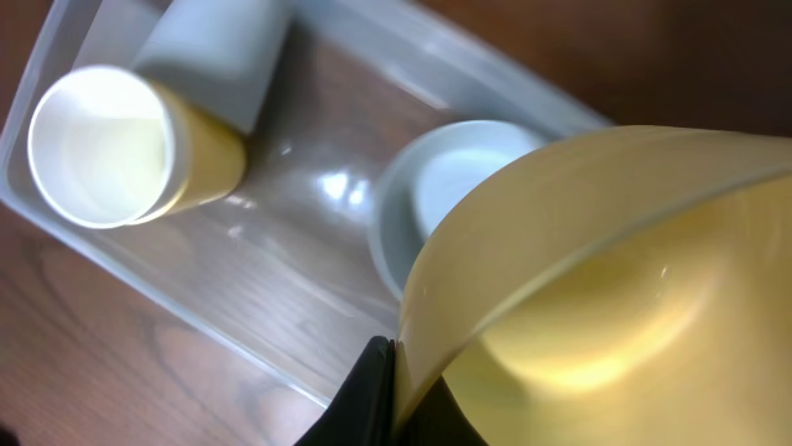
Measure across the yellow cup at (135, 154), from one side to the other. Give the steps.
Real span ≈ 7.3 cm
Edges: (107, 66), (156, 217)
Span in the image = √((156 − 107)² + (217 − 66)²) = 159 px
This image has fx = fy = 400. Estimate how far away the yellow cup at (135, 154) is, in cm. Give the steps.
Depth = focal length × real span / span in the image = 400 × 7.3 / 159 = 18.4 cm
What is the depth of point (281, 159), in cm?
29.2
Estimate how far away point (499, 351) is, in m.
0.133
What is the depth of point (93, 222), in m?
0.197
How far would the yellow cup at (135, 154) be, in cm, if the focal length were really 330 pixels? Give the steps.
Depth = focal length × real span / span in the image = 330 × 7.3 / 159 = 15.2 cm
